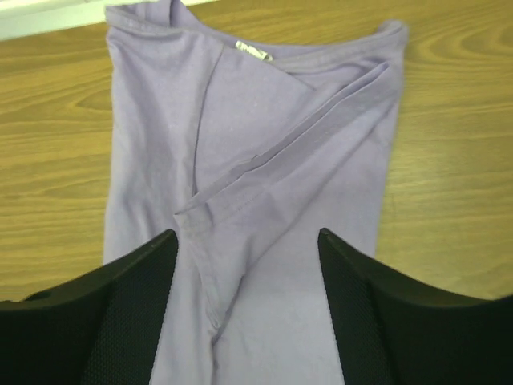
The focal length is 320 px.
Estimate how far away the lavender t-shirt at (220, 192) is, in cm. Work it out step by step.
Physical size ≈ 20.6 cm
Edge pixels: (110, 191), (381, 194)
Apparent size = √((381 - 110)² + (194 - 191)²) = 271 px
Distance from the camera = focal length · physical size / apparent size = 320 · 20.6 / 271 = 24.3 cm
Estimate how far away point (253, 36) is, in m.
0.242
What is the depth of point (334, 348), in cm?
24.8
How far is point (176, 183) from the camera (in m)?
0.261
